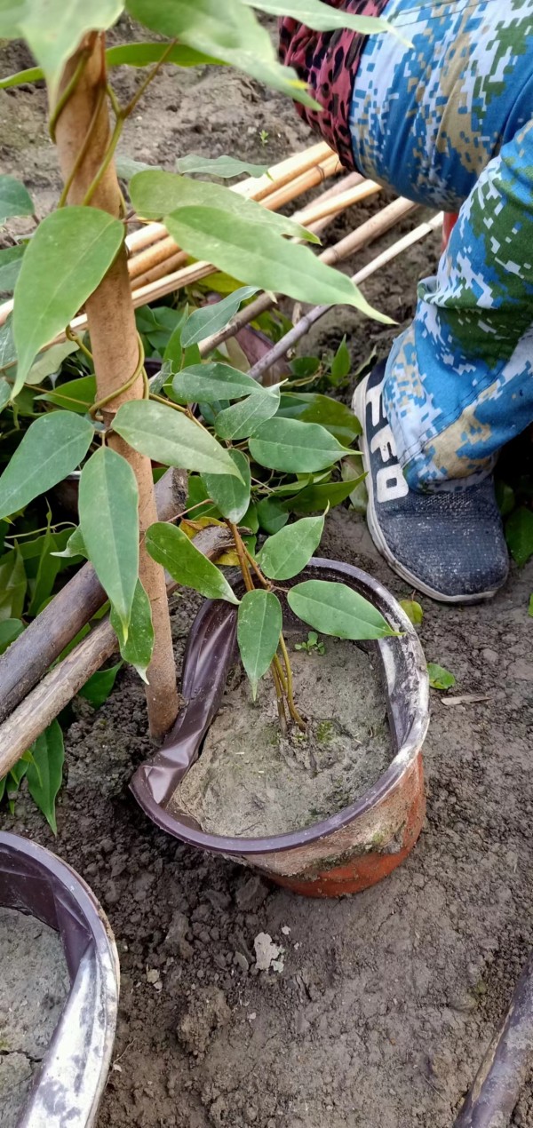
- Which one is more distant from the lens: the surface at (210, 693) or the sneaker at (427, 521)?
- the sneaker at (427, 521)
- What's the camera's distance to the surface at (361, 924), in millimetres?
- 765 millimetres
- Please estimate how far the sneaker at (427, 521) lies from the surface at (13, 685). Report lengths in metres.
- 0.452 metres
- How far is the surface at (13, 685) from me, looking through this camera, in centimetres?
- 64.7 centimetres
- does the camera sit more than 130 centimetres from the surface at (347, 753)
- no
